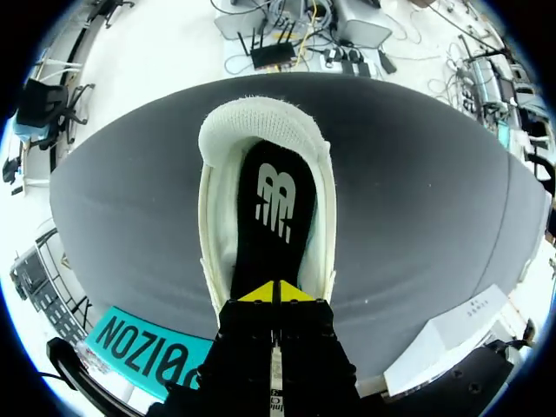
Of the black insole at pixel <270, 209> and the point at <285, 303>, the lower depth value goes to the point at <285, 303>.
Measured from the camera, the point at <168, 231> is 7.7 inches away.
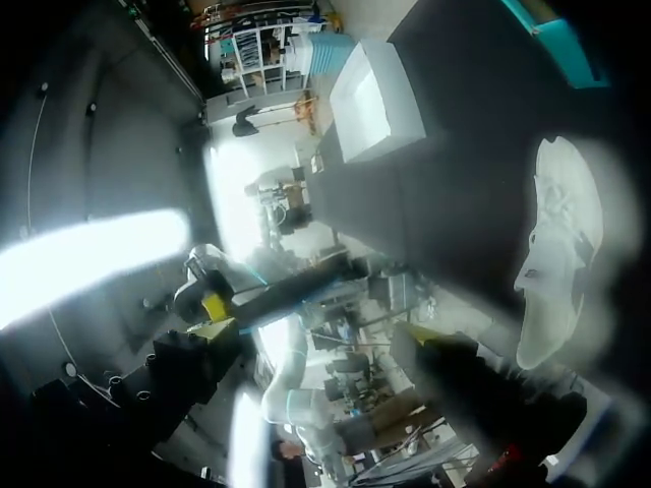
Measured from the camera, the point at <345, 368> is 141.4 inches away.
